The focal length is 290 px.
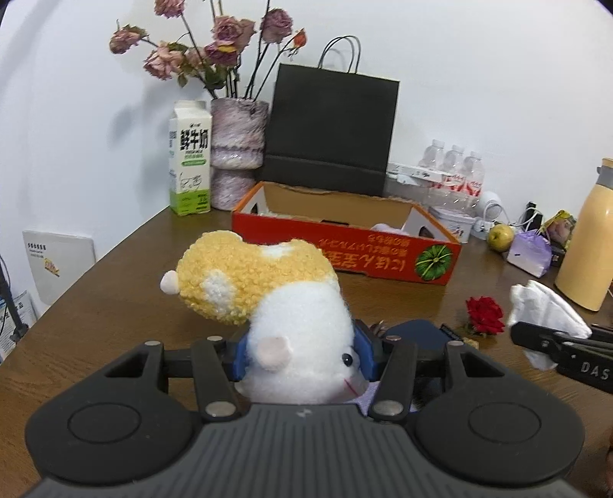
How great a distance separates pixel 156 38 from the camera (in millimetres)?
505

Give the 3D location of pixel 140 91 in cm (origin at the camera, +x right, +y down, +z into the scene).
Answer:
(-43.2, -42.9, 56.6)

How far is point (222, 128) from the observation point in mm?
513

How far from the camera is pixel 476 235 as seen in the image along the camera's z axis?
0.686m

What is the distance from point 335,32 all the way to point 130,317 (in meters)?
0.708

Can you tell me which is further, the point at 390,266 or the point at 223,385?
the point at 390,266

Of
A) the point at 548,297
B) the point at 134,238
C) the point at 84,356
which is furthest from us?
the point at 134,238

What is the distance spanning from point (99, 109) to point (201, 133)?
0.422 meters

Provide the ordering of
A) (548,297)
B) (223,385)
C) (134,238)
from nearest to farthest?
(223,385) → (548,297) → (134,238)

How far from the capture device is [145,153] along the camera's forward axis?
2.092 ft

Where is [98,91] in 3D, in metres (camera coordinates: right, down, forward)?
(-0.583, -0.461, 0.547)

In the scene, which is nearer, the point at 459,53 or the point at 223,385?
the point at 223,385

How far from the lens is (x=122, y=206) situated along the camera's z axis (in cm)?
69.4

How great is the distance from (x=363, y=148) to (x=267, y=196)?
22.0 centimetres

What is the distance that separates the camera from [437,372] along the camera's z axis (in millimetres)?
94

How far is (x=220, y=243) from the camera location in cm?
16.0

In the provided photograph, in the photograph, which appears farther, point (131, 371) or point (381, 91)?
point (381, 91)

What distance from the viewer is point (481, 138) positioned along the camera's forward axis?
633 mm

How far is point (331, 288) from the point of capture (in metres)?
0.149

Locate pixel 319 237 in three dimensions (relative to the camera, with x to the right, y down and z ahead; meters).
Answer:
(0.019, -0.023, 0.369)

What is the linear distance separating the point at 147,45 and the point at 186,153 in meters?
0.401

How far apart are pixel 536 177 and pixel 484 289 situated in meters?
0.607

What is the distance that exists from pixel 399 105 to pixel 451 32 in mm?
292
